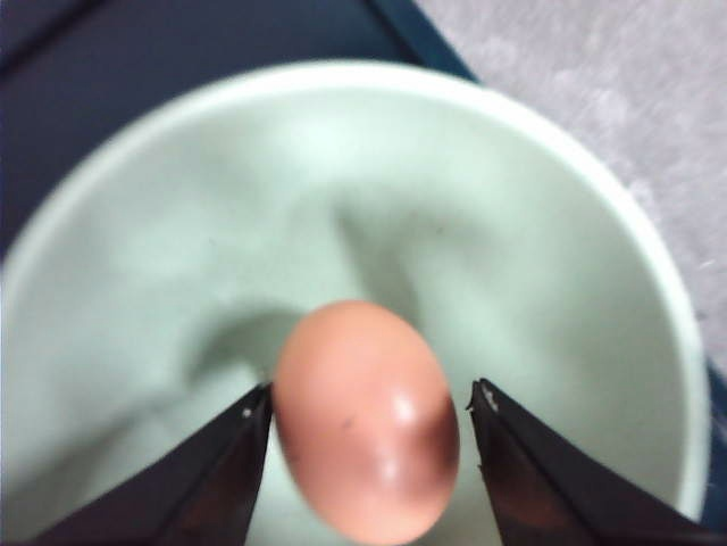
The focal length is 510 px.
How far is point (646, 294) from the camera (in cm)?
10.5
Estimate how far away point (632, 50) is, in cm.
17.1
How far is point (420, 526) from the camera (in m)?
0.10
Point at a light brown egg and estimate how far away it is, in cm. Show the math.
Pixel: (367, 420)
Opposite edges: (283, 447), (452, 399)
Apparent span = √((452 − 283)² + (447 − 399)²) = 176 px
Actual span ≈ 3.6 cm
Distance from the camera = focal length × actual span ÷ apparent span = 510 × 3.6 ÷ 176 = 10.4 cm
